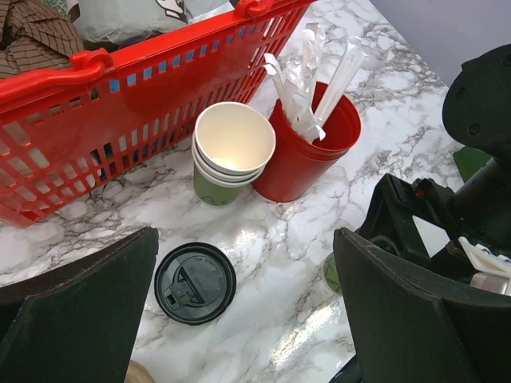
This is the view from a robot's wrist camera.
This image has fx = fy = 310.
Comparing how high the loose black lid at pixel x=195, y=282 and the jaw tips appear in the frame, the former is lower.
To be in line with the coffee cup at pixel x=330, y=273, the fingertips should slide 0.108 m right.
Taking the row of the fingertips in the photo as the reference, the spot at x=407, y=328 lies below it.
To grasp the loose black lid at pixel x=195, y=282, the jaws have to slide left.
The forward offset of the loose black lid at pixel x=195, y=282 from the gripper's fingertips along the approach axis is 0.075 m.
